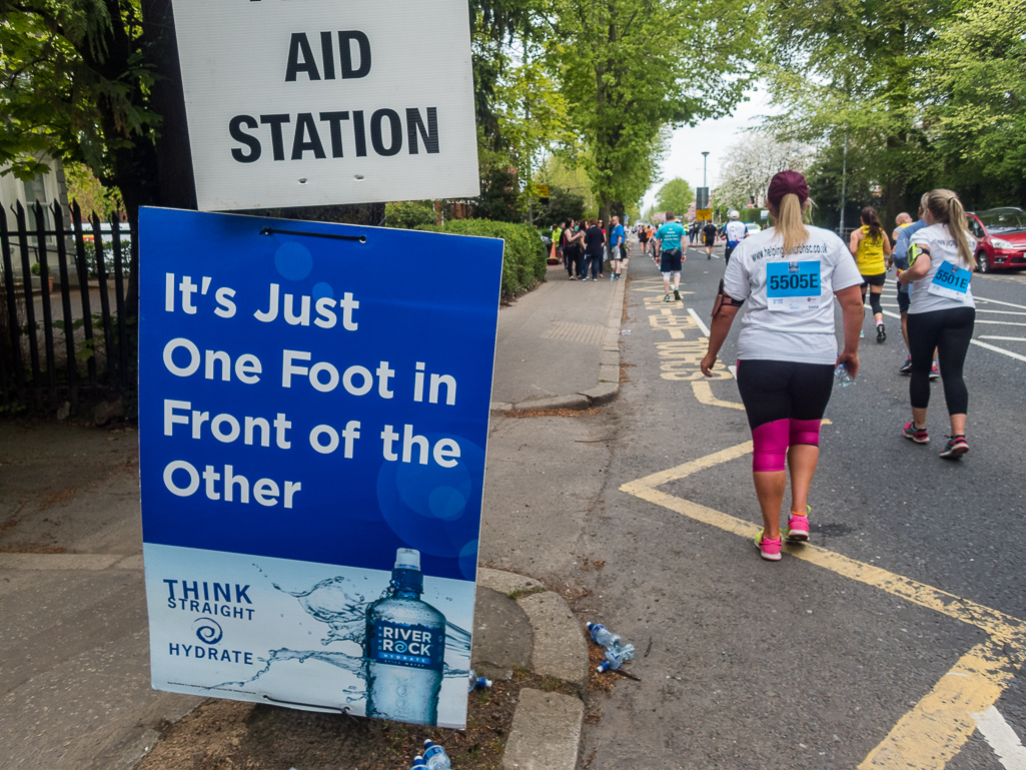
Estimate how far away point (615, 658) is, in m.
3.110
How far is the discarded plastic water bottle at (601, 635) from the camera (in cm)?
321.7
